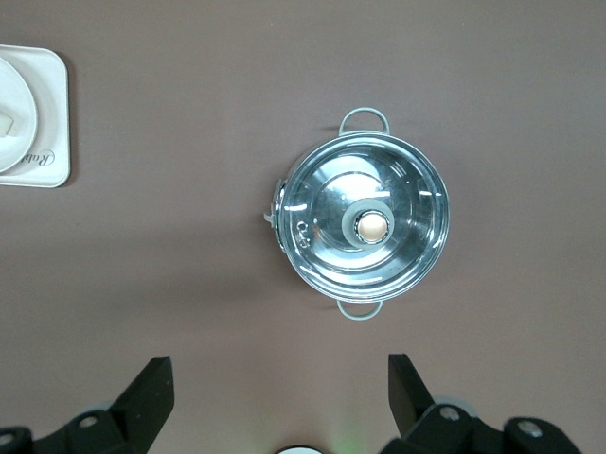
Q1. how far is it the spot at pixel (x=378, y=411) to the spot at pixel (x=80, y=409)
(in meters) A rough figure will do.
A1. Around 0.57 meters.

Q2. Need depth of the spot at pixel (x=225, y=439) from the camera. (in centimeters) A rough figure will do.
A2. Around 71 centimeters.

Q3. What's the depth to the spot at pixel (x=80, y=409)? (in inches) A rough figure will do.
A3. Around 27 inches.

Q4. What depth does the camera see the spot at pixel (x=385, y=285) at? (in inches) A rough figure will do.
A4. Around 22 inches.

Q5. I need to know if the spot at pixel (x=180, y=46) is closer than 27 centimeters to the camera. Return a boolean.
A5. False

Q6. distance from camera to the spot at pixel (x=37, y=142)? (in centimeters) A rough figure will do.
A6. Around 60 centimeters.

